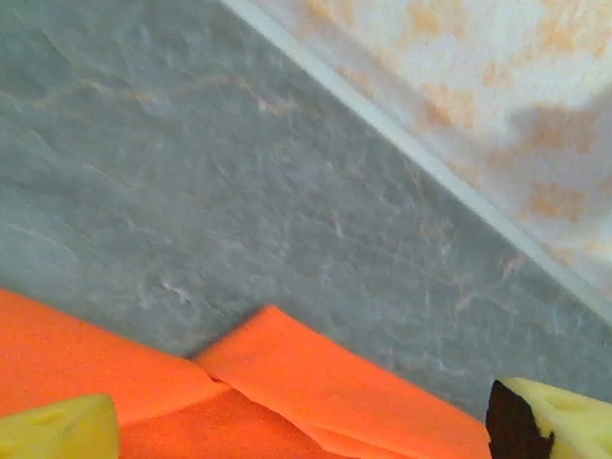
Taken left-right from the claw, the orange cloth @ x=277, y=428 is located 1.6 centimeters left.
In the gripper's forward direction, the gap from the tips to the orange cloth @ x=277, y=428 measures 17.2 centimeters.
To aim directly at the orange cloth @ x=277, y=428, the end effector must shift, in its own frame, down.
